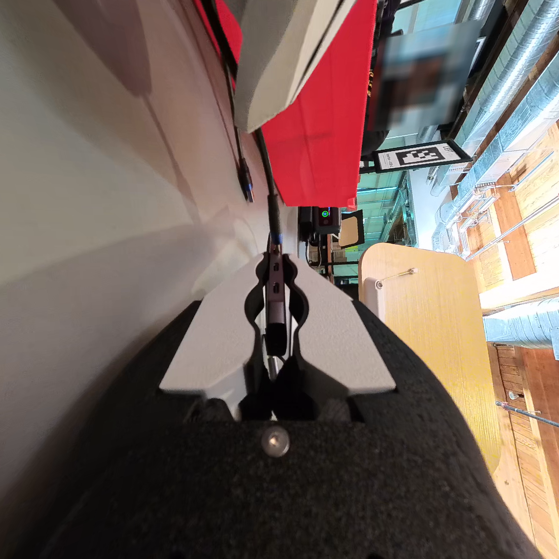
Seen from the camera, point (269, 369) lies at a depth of 25.6 cm.
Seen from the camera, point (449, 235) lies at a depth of 454.4 cm.
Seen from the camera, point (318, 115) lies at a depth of 20.0 cm.
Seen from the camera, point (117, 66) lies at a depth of 9.0 cm.
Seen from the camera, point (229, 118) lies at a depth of 18.4 cm.
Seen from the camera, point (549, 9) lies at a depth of 226.4 cm.
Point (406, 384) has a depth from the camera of 6.4 cm.
